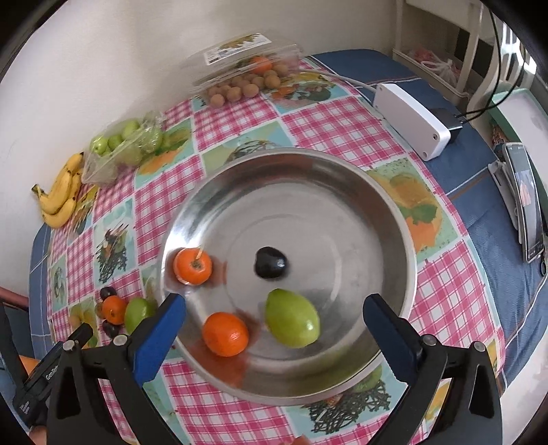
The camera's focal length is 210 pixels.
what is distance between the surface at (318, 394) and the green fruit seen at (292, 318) 6.7 centimetres.
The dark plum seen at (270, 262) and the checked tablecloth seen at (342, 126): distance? 19.9 centimetres.
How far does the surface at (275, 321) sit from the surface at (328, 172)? 14.5 centimetres.
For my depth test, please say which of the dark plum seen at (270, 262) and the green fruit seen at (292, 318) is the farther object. The dark plum.
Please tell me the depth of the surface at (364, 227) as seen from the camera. 18.7 centimetres.
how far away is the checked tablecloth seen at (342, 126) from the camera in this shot 23.8 centimetres.
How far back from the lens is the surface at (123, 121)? 30.2 centimetres.
